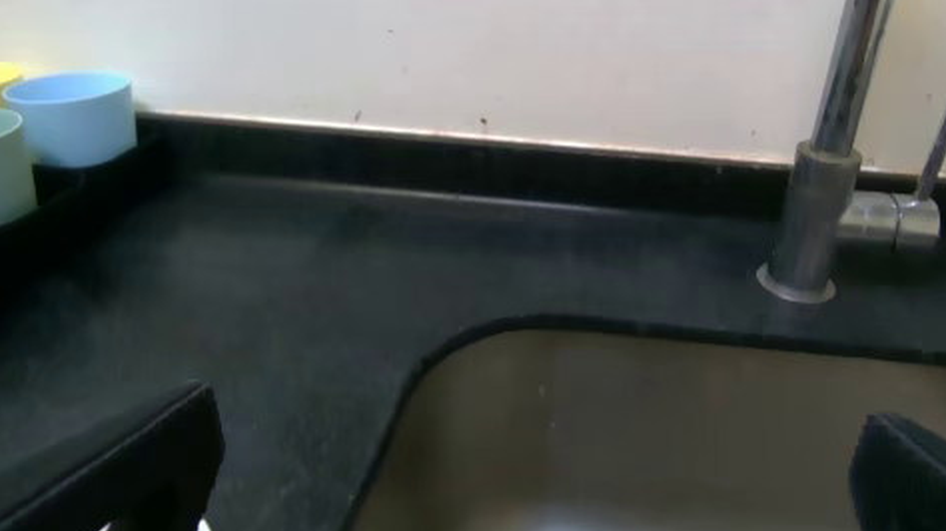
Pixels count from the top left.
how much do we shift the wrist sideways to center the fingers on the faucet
right by 169 millimeters
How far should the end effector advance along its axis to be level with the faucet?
268 millimeters
